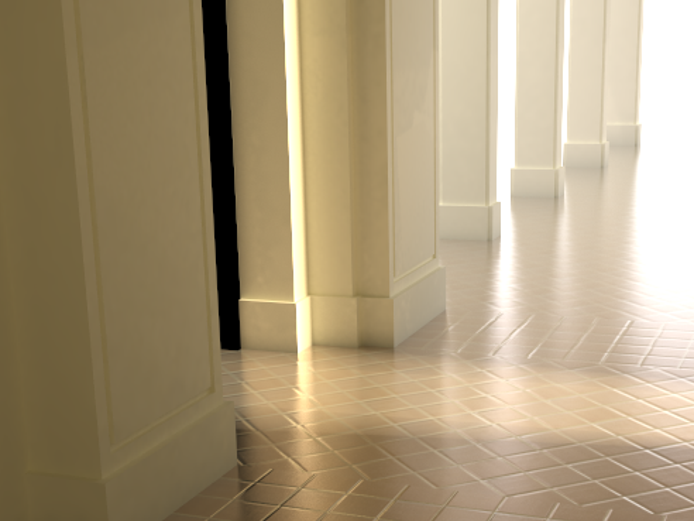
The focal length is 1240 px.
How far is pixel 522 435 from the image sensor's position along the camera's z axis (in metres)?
8.17

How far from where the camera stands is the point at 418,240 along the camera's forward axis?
11.1m

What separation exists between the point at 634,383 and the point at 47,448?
15.4ft

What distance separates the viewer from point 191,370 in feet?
23.7

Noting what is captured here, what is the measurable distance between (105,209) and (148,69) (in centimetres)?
85

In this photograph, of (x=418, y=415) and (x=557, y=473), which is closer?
(x=557, y=473)

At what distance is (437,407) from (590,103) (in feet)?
47.7

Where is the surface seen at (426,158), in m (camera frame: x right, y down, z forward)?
(0.71, -0.90, 11.22)

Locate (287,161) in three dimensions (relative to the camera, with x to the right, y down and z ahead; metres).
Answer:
(-0.49, -0.79, 10.15)

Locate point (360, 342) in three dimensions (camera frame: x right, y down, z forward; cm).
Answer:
(12, 71, 1058)

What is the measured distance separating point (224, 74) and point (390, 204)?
1705 millimetres

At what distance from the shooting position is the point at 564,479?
7363 millimetres

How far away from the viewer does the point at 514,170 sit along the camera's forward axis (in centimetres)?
1911

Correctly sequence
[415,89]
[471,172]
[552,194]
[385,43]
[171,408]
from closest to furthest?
[171,408] → [385,43] → [415,89] → [471,172] → [552,194]

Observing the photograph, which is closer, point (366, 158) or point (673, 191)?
point (366, 158)

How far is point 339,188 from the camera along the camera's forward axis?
10.4 metres

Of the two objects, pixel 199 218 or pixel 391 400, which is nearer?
pixel 199 218

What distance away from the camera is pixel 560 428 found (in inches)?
327

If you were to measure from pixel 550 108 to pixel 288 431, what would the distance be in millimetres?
11481

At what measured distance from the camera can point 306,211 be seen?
1049 centimetres

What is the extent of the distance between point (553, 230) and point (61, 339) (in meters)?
10.6

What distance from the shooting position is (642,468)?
24.7ft

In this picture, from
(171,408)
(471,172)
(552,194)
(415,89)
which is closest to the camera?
(171,408)
